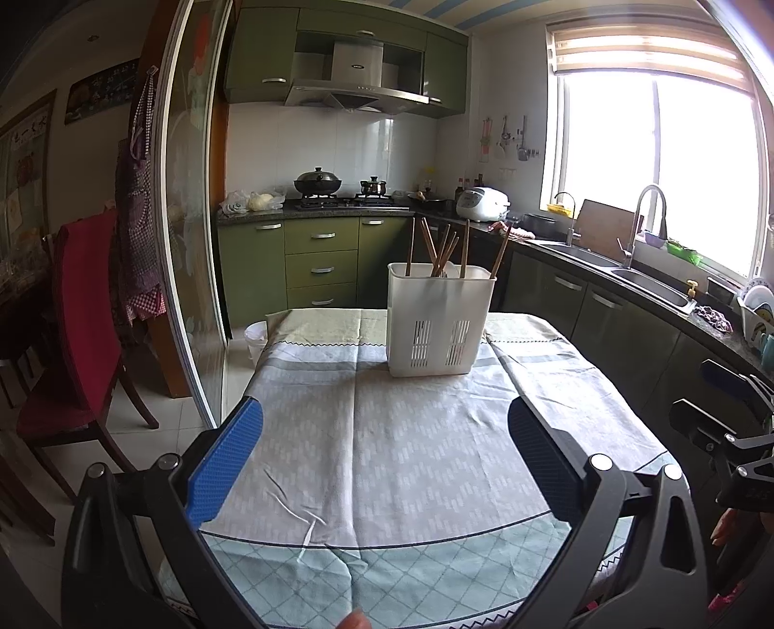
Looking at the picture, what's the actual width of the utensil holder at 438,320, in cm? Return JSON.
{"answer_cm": 13.8}
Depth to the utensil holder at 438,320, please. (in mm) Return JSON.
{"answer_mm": 393}
